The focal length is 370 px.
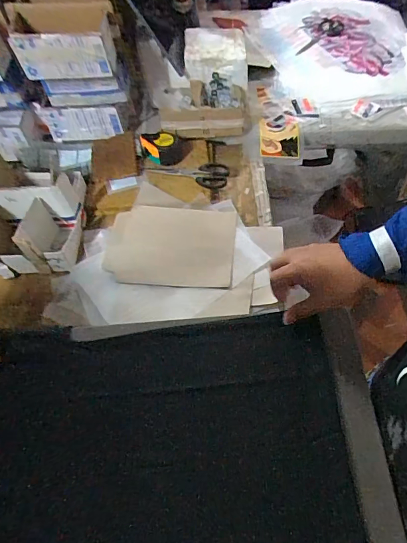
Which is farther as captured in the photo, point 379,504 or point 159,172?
point 159,172

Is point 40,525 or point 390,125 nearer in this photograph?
point 40,525

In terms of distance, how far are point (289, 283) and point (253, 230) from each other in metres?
0.289

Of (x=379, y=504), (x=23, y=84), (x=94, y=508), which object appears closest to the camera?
(x=379, y=504)

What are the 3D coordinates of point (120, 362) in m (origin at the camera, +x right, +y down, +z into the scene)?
(-0.103, 0.119, 0.485)

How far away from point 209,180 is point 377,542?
696mm

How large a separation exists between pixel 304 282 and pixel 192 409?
20.8 cm

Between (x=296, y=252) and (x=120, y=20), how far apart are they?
24.22 inches

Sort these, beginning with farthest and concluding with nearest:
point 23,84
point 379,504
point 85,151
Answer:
point 85,151, point 23,84, point 379,504

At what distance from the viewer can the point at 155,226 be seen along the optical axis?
751mm

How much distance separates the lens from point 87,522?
39.9 cm

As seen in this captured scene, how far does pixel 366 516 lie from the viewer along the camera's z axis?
0.357m

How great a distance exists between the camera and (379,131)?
893 mm

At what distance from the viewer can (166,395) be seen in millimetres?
455

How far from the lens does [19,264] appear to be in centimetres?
72.9

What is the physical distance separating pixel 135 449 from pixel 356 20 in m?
1.348

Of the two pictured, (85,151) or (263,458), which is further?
(85,151)

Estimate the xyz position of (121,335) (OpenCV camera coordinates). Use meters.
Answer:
(-0.105, 0.087, 0.504)

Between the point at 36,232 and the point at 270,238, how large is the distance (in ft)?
1.447

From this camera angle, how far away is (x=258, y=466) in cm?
41.0

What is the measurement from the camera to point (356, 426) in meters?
0.403

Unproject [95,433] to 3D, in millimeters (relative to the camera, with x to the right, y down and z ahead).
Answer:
(-127, 196, 452)

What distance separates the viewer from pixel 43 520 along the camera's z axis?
0.411m
